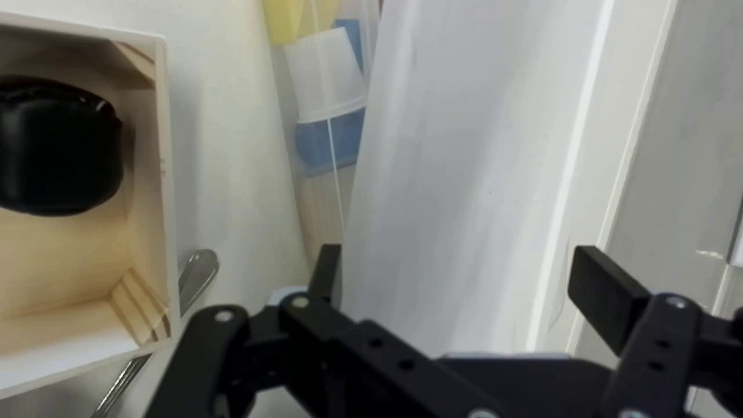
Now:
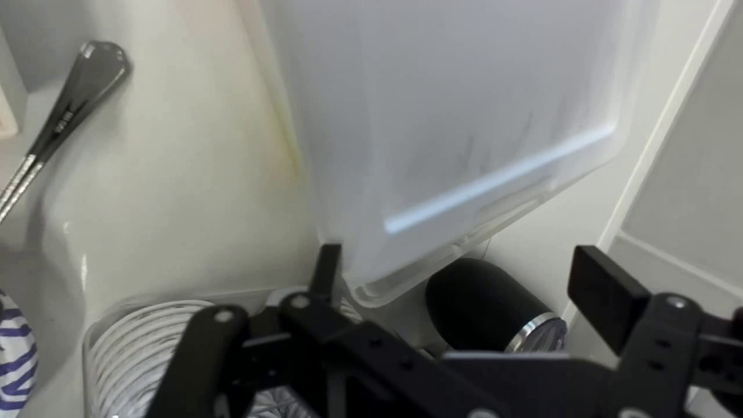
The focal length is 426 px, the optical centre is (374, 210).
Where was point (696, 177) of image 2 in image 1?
hidden
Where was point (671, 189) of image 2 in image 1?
hidden
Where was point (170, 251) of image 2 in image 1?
out of view
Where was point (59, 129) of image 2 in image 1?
hidden
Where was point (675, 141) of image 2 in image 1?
hidden
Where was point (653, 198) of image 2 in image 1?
[594, 337]
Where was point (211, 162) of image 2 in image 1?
hidden
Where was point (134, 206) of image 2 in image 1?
hidden
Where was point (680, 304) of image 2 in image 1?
on the gripper
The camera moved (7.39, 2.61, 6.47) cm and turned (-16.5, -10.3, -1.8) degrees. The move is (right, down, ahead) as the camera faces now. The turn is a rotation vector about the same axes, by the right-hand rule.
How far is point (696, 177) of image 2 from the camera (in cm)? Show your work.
Same point in image 1: hidden, so can't triangulate
Depth ≈ 33.1 cm
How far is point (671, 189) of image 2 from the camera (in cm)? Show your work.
Same point in image 1: hidden, so can't triangulate
Depth ≈ 34.4 cm
